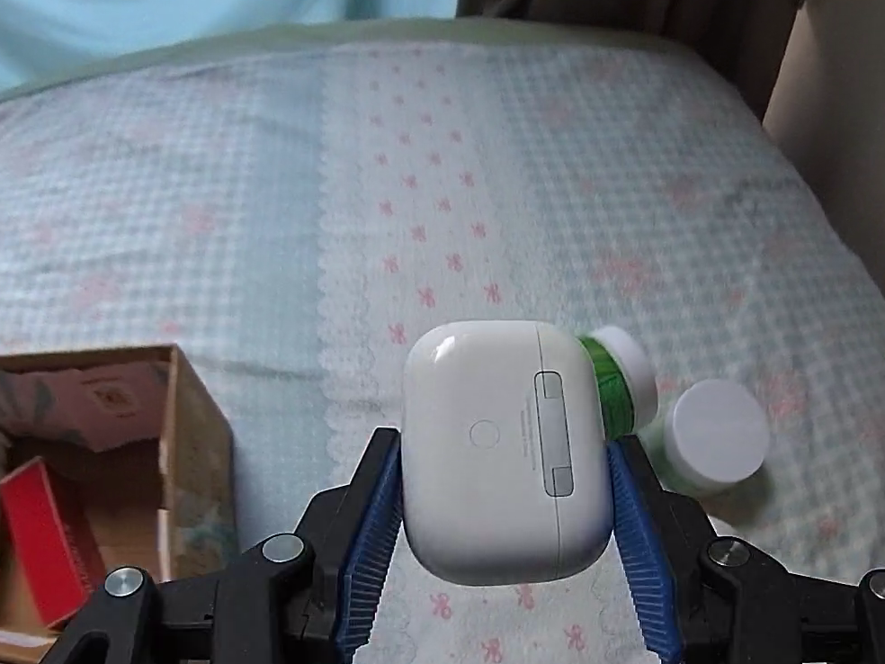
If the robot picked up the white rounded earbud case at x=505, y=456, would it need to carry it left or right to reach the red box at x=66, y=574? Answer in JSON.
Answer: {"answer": "left"}
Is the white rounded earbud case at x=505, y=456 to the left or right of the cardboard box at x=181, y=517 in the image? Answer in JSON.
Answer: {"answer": "right"}
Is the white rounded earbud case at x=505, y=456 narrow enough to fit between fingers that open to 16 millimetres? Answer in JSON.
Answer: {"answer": false}
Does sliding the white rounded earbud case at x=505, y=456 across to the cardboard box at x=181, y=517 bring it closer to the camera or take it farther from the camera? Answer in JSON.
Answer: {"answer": "farther"}
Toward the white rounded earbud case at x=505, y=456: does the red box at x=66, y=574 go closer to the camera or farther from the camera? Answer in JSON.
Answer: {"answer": "closer"}
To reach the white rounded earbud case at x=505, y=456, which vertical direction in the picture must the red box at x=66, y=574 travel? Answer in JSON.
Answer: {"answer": "up"}
